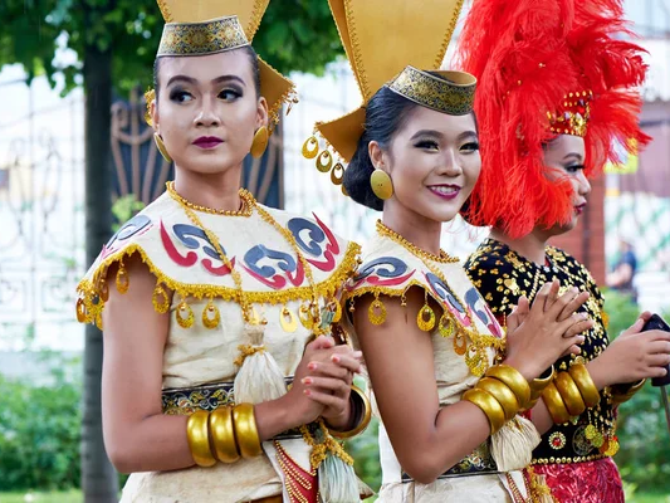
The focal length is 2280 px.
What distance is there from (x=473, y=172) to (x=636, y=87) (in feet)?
4.85

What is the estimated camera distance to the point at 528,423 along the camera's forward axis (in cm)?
579

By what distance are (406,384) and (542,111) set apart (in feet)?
4.33

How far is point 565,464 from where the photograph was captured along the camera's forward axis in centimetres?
623

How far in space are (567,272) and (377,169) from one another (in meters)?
1.14

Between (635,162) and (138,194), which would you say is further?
(635,162)

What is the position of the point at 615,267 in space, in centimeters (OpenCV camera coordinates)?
(224, 13, 1825)

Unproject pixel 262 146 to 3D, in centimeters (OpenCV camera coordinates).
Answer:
(-17, -24, 528)

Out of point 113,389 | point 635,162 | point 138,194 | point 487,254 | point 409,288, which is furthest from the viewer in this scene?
point 635,162

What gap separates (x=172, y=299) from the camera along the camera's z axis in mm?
4745

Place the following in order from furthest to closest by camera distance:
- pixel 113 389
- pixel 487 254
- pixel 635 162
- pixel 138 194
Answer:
pixel 635 162, pixel 138 194, pixel 487 254, pixel 113 389

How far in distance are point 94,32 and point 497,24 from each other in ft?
11.9

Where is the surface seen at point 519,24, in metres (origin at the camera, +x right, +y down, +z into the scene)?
(0.52, -0.63, 6.39)

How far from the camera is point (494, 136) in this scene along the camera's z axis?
20.8ft

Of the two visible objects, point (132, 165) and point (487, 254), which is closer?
point (487, 254)

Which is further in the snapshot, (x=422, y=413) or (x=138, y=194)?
(x=138, y=194)

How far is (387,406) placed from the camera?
17.7 ft

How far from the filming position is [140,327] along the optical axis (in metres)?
4.63

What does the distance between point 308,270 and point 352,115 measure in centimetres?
91

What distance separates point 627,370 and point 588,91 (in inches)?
38.8

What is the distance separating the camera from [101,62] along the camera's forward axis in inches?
400

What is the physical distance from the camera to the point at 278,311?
491cm

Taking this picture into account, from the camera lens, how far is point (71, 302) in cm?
1629
